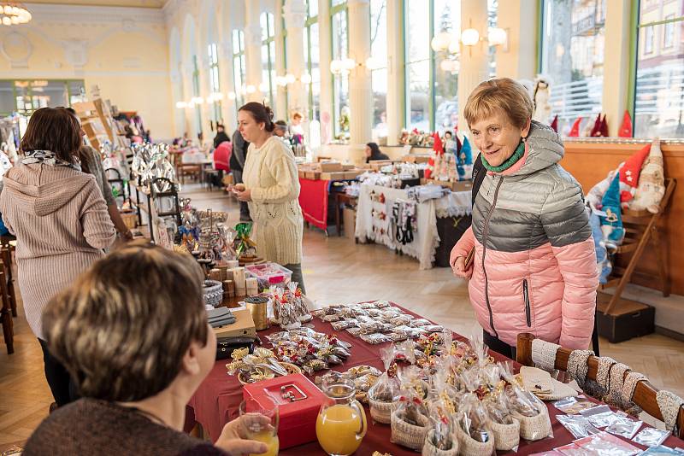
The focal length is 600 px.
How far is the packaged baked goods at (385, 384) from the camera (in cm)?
166.9
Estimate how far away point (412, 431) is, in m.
1.491
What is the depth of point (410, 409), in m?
1.531
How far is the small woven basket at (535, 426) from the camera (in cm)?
151.3
